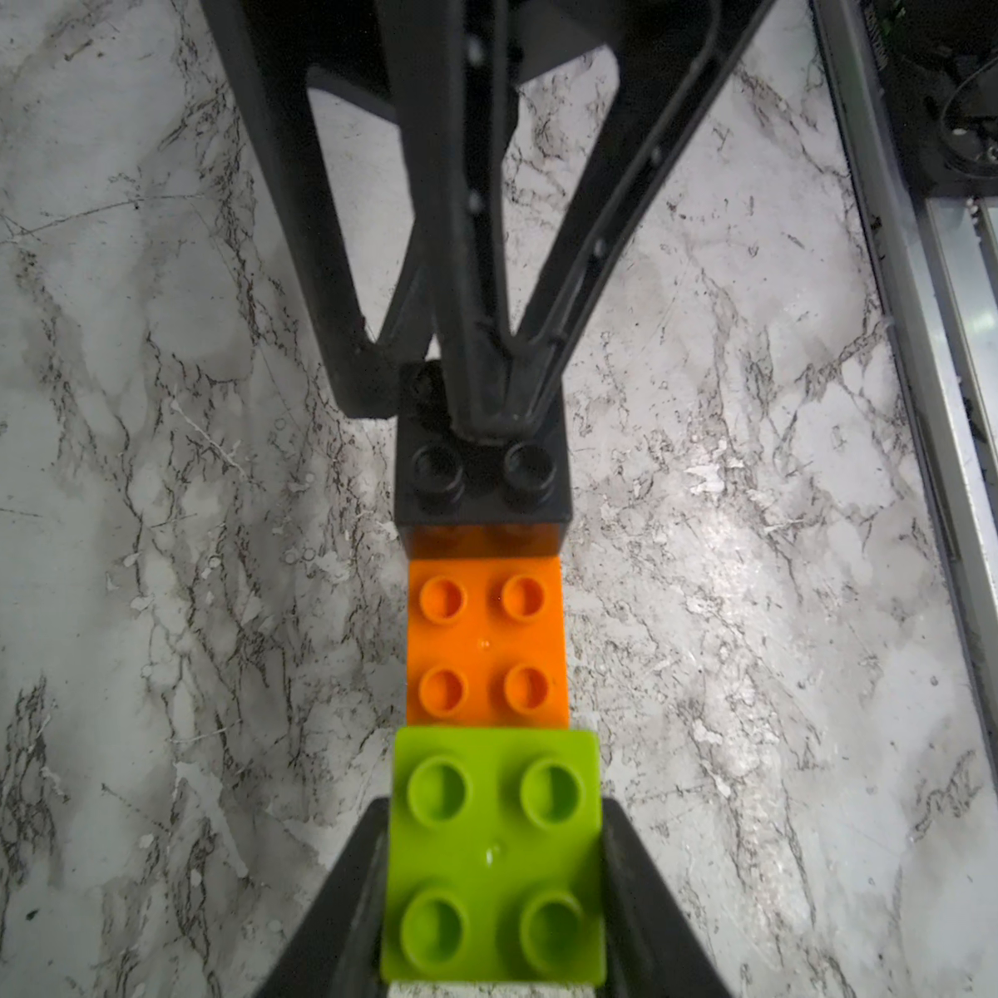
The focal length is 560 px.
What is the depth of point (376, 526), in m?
0.23
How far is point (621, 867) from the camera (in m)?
0.07
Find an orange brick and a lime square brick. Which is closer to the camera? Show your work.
Orange brick: pixel (486, 625), depth ≈ 10.1 cm
Lime square brick: pixel (491, 906), depth ≈ 7.7 cm
Compare the depths: 7.7 < 10.1
Answer: lime square brick
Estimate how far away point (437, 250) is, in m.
0.08
